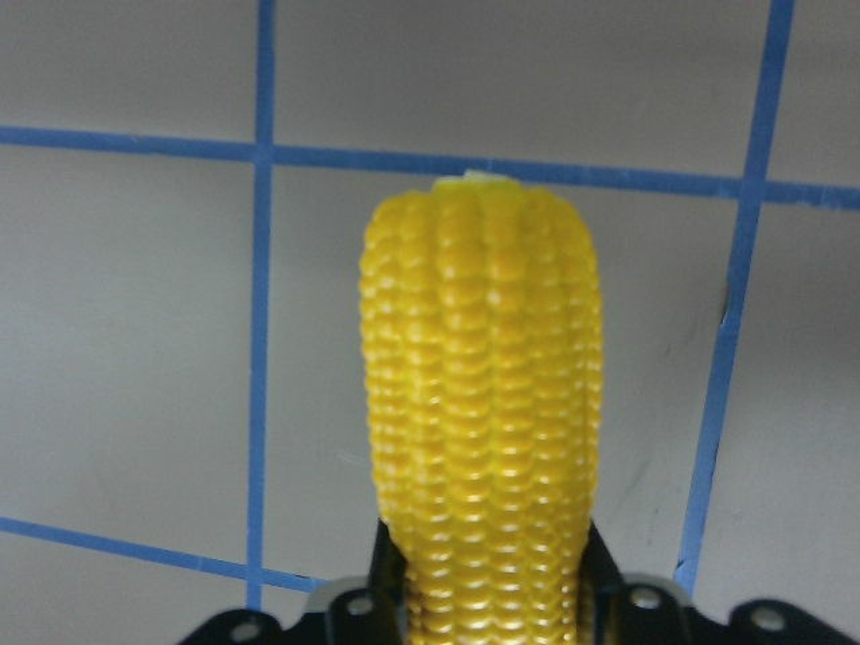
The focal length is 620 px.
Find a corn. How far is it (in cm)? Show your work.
Pixel: (481, 341)
Opposite edges: (368, 410), (599, 410)
Size in the image = 599 - 368 = 231 px
Real size ≈ 4.7 cm
Depth = focal length · real size / size in the image = 620 · 4.7 / 231 = 12.6 cm
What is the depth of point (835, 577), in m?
0.300
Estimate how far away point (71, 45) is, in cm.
30.7
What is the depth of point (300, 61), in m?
0.293
